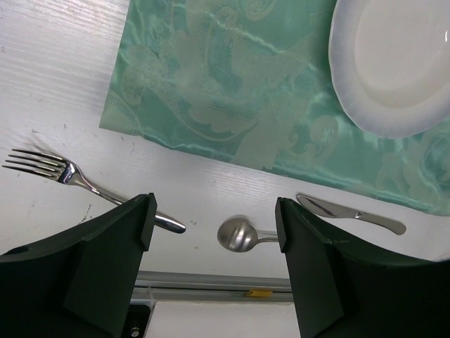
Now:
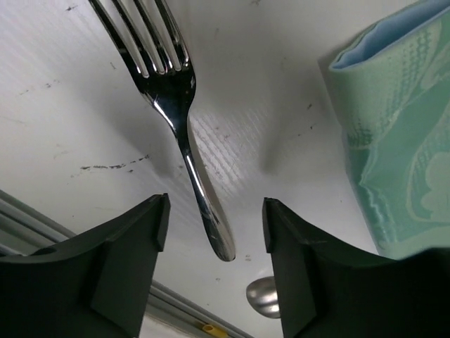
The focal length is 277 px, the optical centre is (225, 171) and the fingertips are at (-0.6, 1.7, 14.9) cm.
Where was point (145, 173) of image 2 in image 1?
[98, 211]
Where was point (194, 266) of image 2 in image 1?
[173, 247]
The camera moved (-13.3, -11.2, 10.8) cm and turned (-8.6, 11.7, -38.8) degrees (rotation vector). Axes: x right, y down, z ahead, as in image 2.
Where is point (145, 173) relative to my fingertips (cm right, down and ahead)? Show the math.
Match in image 1: (98, 211)
Lens distortion: small
Corrected for the turn = (98, 211) rotated by (8.6, -11.7, 38.8) degrees = (41, 53)
Shift in y = 53 − 173 = -120 px
Pixels from centre = 53 − 171 = -118 px
Depth = (focal length × move down − pixels from centre × move ahead) / shift = (277 × (-11.2) − (-118) × 10.8) / (-120) = (-3102.4 − (-1274.4)) / (-120) = -1828 / (-120) = 15.2 cm
Right of the camera = (x − centre x) × depth / focal length = (145 − 225) × 15.2 / 277 = -4.4 cm
Down from the camera = (y − centre y) × depth / focal length = (173 − 171) × 15.2 / 277 = 0.1 cm
Offset = (right, down, depth) − fingertips = (-4.4, 0.1, 15.2) − (-0.6, 1.7, 14.9) = (-3.8, -1.6, 0.3) cm
Between the fingers? maybe
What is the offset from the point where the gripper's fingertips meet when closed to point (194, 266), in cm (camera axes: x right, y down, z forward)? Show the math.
Match in image 1: (173, 247)
Lens distortion: small
Corrected for the turn = (173, 247) rotated by (8.6, -11.7, 38.8) degrees = (92, 140)
Shift in y = 140 − 266 = -126 px
Pixels from centre = 140 − 171 = -31 px
Depth = (focal length × move down − pixels from centre × move ahead) / shift = (277 × (-11.2) − (-31) × 10.8) / (-126) = (-3102.4 − (-334.8)) / (-126) = -2767.6 / (-126) = 22.0 cm
Right of the camera = (x − centre x) × depth / focal length = (194 − 225) × 22.0 / 277 = -2.5 cm
Down from the camera = (y − centre y) × depth / focal length = (266 − 171) × 22.0 / 277 = 7.5 cm
Offset = (right, down, depth) − fingertips = (-2.5, 7.5, 22.0) − (-0.6, 1.7, 14.9) = (-1.9, 5.8, 7.1) cm
Between the fingers? no
